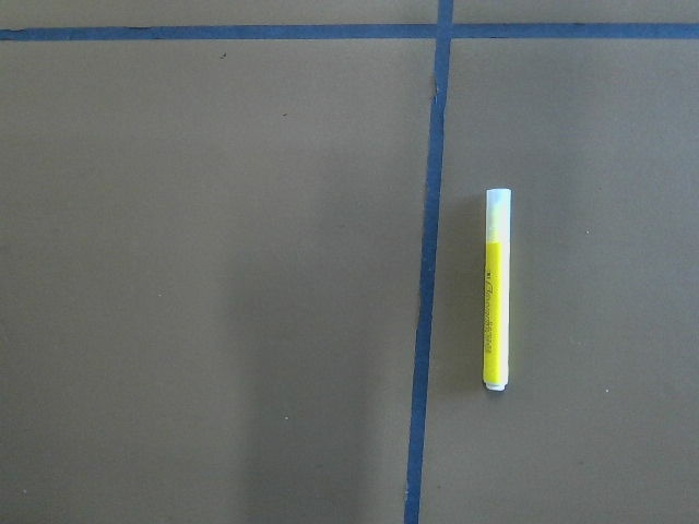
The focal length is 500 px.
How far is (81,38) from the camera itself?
1.281ft

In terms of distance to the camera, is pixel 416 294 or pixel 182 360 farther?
pixel 182 360

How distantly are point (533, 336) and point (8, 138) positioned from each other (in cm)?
42.6

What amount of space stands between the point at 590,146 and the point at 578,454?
8.07 inches

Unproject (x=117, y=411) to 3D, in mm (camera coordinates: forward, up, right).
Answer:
(383, -114, -177)

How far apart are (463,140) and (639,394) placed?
0.205 meters

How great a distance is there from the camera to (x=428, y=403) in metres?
0.349

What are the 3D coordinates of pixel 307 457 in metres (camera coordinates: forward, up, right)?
(0.361, -0.142, -0.031)

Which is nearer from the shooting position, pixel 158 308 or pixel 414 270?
pixel 414 270

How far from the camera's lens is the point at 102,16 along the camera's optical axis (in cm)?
38.8

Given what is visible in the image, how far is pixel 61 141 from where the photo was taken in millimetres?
392

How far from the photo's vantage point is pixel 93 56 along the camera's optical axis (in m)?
0.389

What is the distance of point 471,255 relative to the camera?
346 millimetres

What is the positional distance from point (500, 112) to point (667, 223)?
13.0cm

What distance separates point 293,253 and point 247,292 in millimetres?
44

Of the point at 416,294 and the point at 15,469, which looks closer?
the point at 416,294

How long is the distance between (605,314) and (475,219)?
10.5 centimetres

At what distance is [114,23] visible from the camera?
1.268ft

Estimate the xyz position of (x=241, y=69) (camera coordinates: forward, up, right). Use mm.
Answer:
(371, 141, -80)

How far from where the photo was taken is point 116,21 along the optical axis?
0.386m

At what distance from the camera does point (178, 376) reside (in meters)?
0.376
